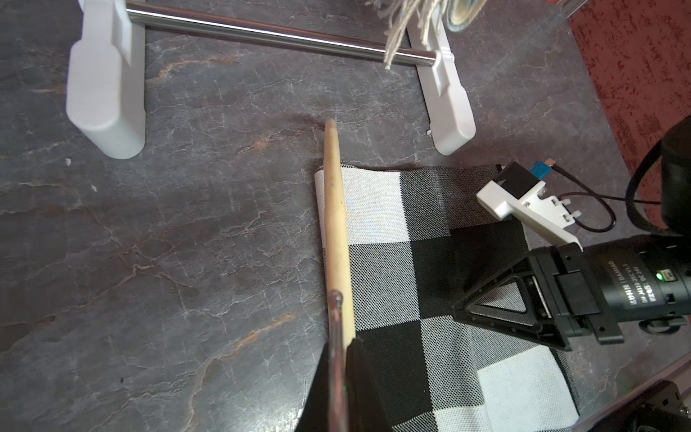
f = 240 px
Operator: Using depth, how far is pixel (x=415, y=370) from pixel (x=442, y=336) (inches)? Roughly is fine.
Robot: around 2 in
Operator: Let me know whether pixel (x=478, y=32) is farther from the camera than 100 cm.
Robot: nope
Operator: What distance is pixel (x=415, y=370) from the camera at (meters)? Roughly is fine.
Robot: around 0.25 m
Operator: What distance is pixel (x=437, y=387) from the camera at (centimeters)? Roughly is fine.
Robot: around 25 cm
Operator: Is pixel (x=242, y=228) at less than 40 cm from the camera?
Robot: yep
